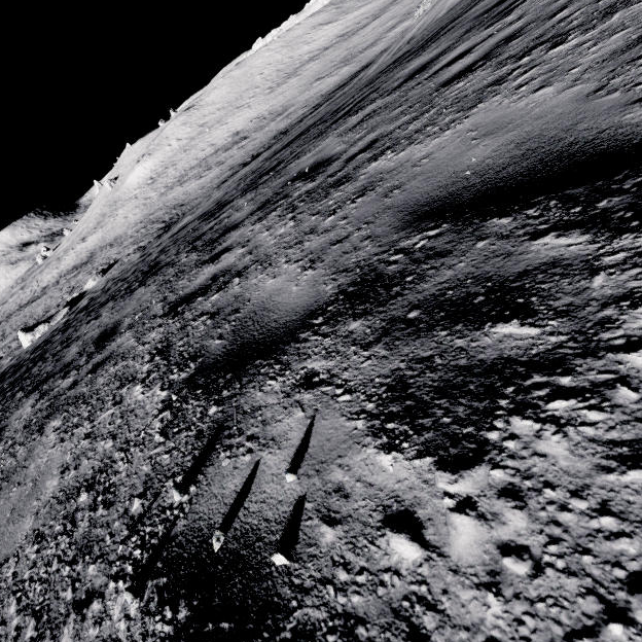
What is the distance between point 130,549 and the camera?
133cm

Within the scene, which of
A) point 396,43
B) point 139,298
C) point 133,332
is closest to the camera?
point 133,332

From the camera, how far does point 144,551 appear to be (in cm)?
127

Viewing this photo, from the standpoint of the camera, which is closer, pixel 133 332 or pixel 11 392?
pixel 133 332

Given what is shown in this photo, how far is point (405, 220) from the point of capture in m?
1.94

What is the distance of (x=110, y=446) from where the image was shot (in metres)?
2.16

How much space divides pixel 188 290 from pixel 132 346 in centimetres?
89

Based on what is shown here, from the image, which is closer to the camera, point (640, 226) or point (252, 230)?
point (640, 226)

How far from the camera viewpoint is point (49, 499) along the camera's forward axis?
2122mm

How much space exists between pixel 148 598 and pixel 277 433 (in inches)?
25.8

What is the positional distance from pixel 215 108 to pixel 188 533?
7659 centimetres

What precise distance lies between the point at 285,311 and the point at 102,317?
7043 millimetres

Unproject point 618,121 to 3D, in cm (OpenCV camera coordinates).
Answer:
(128, -86, 141)

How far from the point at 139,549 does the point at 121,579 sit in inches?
3.8

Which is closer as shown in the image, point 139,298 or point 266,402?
point 266,402

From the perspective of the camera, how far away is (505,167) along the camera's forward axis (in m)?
1.70

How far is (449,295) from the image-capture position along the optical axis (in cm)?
128

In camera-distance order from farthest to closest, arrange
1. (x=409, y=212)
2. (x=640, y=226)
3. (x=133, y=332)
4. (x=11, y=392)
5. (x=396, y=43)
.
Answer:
(x=396, y=43)
(x=11, y=392)
(x=133, y=332)
(x=409, y=212)
(x=640, y=226)

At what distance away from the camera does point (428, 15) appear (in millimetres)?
10377

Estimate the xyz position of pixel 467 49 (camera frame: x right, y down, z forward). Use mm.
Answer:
(1925, -3564, 4283)

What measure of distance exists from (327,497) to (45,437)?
350 cm

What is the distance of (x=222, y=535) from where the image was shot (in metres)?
1.07

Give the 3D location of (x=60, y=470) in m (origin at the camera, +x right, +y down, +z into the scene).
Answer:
(-1.86, 1.07, 2.37)
